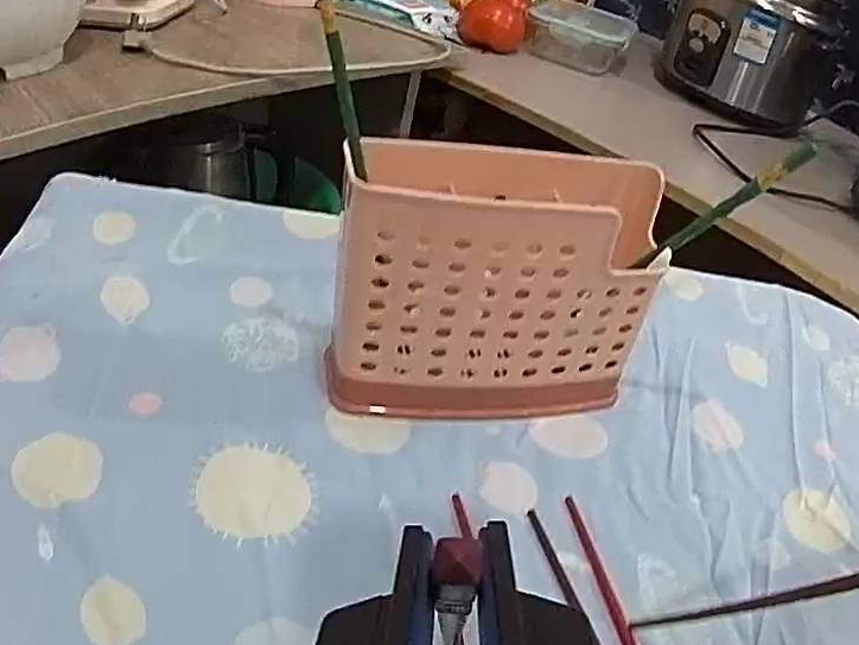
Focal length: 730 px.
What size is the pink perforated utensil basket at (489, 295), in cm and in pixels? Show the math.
Actual span: about 16.1 cm
Edges: (485, 418), (510, 149)
Span in pixels = sqrt((510 - 485)^2 + (418 - 149)^2) = 270 px
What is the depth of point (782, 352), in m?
0.547
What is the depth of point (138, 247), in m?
0.497
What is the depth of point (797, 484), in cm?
44.3
